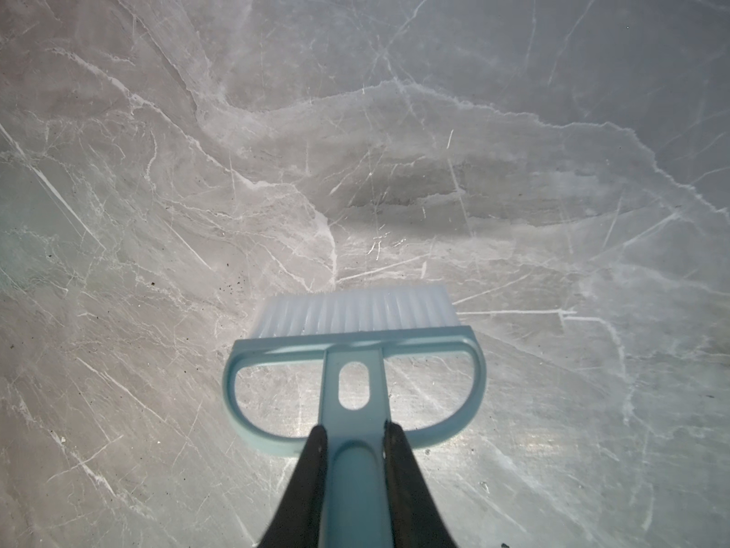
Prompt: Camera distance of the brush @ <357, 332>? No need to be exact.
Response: roughly 12 cm

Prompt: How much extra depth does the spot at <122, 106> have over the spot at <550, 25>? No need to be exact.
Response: roughly 9 cm

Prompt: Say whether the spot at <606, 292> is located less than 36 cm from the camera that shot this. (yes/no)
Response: yes

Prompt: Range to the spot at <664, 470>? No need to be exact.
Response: roughly 19 cm

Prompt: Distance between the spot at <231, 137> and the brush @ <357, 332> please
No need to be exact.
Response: roughly 21 cm

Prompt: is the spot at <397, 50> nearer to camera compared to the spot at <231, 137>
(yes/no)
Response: yes

